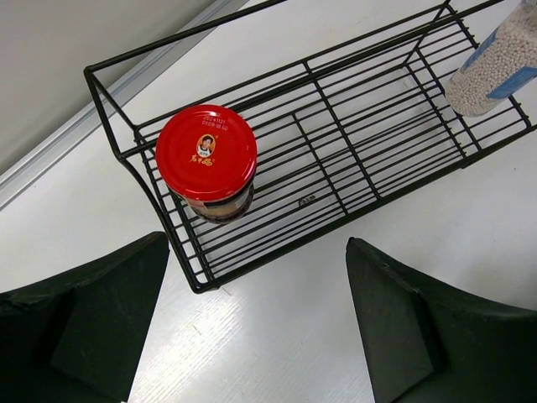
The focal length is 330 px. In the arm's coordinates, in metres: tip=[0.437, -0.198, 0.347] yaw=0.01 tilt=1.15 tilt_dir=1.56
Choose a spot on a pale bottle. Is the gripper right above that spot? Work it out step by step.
Pale bottle: at (495, 63)
Spot straight below the gripper: (256, 277)
Gap right in the image ≈ 0.222 m
Gap up in the image ≈ 0.188 m
Image right, in the arm's axes = (cos(yaw), sin(yaw)) = (cos(0.01), sin(0.01)) = (1.000, 0.010)
Image up, in the arm's axes = (-sin(yaw), cos(yaw)) = (-0.010, 1.000)
Move = gap right × image right + gap up × image up = 0.222 × (1.000, 0.010) + 0.188 × (-0.010, 1.000) = (0.220, 0.190) m
Goal = tip + move = (0.437, -0.198) + (0.220, 0.190) = (0.657, -0.008) m
Distance to move = √(0.220² + 0.190²) = 0.291 m
Lined up (within 0.02 m)? 0.291 ≥ 0.02, so no
